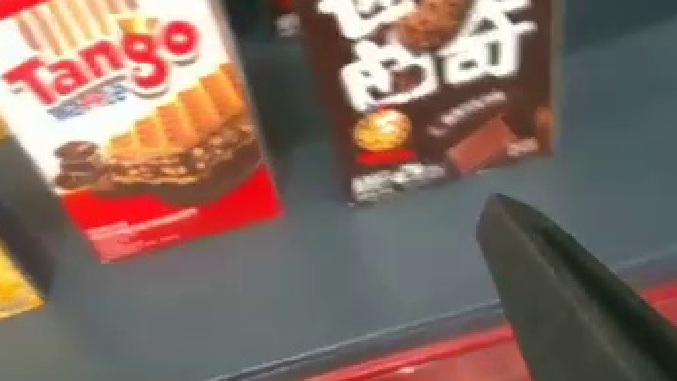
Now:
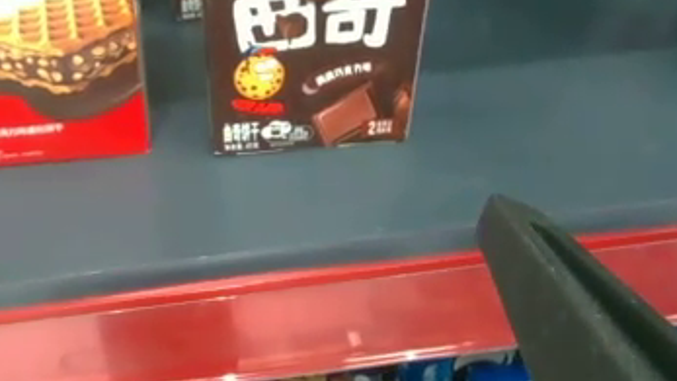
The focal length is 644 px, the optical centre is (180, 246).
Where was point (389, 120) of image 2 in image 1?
[531, 138]
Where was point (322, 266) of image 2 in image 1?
[484, 325]
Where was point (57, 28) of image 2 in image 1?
[173, 129]
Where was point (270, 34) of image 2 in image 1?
[386, 90]
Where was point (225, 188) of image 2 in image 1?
[366, 245]
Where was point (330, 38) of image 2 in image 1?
[452, 78]
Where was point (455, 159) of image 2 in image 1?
[616, 165]
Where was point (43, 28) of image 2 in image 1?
[160, 132]
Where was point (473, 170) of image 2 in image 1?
[639, 178]
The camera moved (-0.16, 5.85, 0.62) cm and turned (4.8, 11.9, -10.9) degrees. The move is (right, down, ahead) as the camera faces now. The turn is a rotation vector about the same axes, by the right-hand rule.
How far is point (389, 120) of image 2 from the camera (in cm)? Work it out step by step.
Match in image 1: (531, 138)
Lens distortion: small
With the camera's turn undone = (531, 138) rotated by (-4.8, -11.9, 10.9) degrees = (380, 249)
Disparity in y = 249 - 120 = 129 px
Pixels from centre = 249 - 246 = 3 px
Depth = (focal length * move down - pixels from centre * move ahead) / disparity = (644 * 5.85 - 3 * 0.62) / 129 = (3767.4 - 1.86) / 129 = 3765.54 / 129 = 29.2 cm
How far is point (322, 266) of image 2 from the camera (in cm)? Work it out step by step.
Match in image 1: (484, 325)
Lens distortion: small
With the camera's turn undone = (484, 325) rotated by (-4.8, -11.9, 10.9) degrees = (314, 414)
Disparity in y = 414 - 266 = 148 px
Pixels from centre = 414 - 246 = 168 px
Depth = (focal length * move down - pixels from centre * move ahead) / disparity = (644 * 5.85 - 168 * 0.62) / 148 = (3767.4 - 104.16) / 148 = 3663.24 / 148 = 24.8 cm
